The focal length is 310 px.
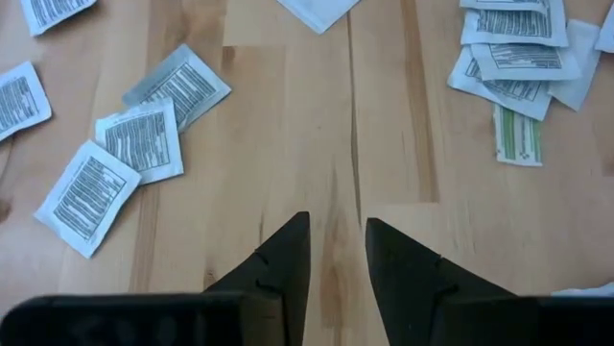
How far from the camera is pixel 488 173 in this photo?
171mm

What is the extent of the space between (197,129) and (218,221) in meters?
0.061

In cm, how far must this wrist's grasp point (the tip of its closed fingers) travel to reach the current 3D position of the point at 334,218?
6.3

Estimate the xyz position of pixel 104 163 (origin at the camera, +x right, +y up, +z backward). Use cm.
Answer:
(-12.7, 0.7, -19.1)

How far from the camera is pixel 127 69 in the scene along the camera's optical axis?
0.213 m

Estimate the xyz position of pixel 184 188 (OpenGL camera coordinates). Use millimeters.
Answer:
(-75, -8, -186)

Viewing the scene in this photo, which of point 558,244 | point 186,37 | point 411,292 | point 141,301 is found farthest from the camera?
point 186,37

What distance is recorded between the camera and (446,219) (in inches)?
6.55

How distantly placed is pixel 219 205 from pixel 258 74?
8.7 cm

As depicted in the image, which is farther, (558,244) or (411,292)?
(558,244)

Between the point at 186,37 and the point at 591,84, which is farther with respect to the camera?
the point at 186,37

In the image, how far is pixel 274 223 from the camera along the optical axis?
0.574 ft

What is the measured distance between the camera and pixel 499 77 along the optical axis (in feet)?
0.574

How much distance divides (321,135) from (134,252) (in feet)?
0.420

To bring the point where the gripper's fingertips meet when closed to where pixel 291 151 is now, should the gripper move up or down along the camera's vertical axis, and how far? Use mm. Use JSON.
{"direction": "up", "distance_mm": 34}

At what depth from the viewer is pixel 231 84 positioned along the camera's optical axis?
0.662 feet

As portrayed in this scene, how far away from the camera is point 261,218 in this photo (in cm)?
17.6

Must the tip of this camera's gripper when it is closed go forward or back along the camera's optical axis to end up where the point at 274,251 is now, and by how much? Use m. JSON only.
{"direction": "back", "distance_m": 0.032}

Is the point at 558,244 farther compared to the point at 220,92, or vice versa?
the point at 220,92

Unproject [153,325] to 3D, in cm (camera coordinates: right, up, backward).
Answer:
(-1.8, -1.7, -3.6)

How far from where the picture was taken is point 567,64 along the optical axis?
17.6 centimetres

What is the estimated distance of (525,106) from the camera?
176 millimetres

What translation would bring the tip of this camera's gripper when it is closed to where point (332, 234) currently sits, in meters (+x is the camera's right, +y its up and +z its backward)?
(0.002, -0.013, -0.061)

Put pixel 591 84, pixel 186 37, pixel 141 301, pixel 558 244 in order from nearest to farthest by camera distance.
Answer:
1. pixel 141 301
2. pixel 558 244
3. pixel 591 84
4. pixel 186 37

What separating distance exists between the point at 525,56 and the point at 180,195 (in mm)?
217

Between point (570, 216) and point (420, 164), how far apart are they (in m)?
0.080

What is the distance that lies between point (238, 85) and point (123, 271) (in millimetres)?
131
